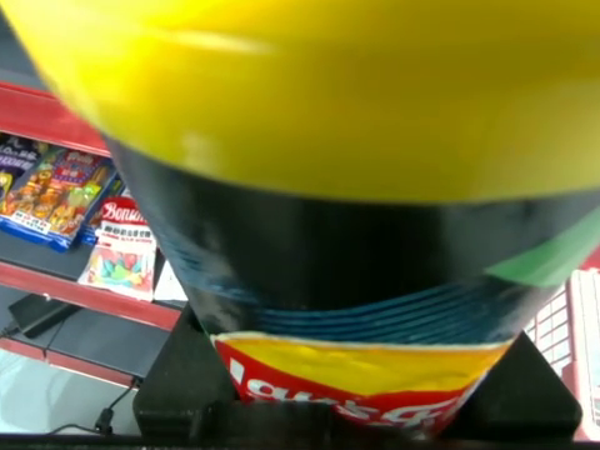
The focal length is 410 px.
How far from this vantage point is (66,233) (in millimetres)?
688

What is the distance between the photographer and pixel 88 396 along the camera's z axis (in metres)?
1.007

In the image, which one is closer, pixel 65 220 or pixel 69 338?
pixel 65 220

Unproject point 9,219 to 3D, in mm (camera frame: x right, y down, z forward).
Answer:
(-492, -10, 696)

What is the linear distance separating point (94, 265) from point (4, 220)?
0.598ft

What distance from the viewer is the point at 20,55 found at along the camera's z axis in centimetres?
33.8

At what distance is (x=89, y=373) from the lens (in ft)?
3.321

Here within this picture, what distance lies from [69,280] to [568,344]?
27.80 inches

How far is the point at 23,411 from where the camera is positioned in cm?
99.4

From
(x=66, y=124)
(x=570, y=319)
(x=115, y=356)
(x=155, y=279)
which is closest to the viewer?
(x=66, y=124)

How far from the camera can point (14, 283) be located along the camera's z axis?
70.5 cm

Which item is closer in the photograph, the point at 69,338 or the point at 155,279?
the point at 155,279

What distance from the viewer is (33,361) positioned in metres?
1.045

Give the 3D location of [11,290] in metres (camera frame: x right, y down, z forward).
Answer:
(-0.726, 0.166, 1.036)

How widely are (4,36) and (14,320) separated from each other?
2.870 feet

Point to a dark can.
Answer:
(336, 250)

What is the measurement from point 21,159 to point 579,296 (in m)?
0.928

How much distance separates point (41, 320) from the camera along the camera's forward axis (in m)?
0.996
